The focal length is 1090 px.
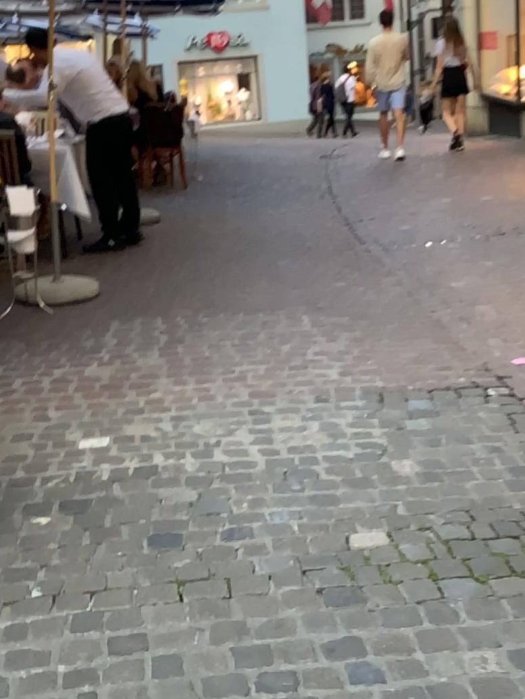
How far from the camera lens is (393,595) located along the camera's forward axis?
8.64 ft

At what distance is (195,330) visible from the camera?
5.00 m

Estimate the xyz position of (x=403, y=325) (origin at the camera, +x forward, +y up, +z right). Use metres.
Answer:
(4.91, 0.11, 0.64)

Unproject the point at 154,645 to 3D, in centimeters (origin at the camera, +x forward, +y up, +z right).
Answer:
(243, -64, -23)

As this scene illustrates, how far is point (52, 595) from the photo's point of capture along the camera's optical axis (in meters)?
2.67

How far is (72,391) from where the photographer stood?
14.0ft

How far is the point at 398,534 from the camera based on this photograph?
2.95 meters

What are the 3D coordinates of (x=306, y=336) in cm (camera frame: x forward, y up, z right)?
(485, 6, 20)

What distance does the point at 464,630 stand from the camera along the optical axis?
2.47m

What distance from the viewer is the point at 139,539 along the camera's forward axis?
9.73 feet

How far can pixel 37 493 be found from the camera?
3307 millimetres

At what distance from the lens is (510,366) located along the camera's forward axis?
4.31 metres
